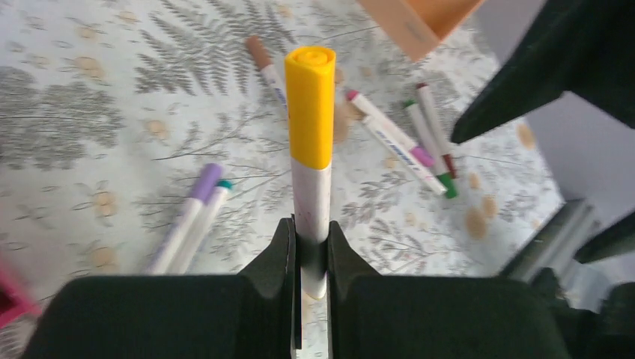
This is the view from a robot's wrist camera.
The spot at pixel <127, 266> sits 0.203 m from the camera.
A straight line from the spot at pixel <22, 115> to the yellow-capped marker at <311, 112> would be 0.216 m long.
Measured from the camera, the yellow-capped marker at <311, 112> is 0.077 m away.
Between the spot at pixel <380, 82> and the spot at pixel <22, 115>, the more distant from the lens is the spot at pixel <380, 82>.
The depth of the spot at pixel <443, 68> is 0.436 m.
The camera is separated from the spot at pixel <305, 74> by 0.072 m.
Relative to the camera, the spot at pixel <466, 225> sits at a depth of 0.378 m.
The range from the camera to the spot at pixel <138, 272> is 0.205 m.
